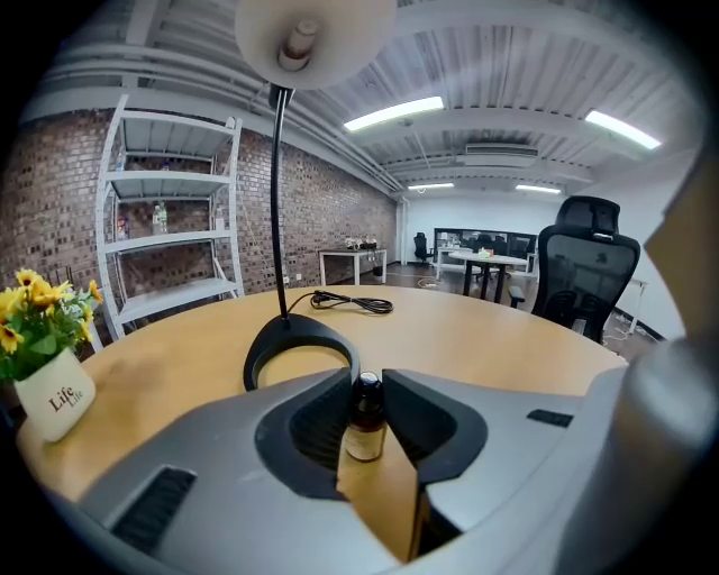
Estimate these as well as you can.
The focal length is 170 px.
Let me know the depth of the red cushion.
Not in frame.
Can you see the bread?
No.
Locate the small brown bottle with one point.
<362, 419>
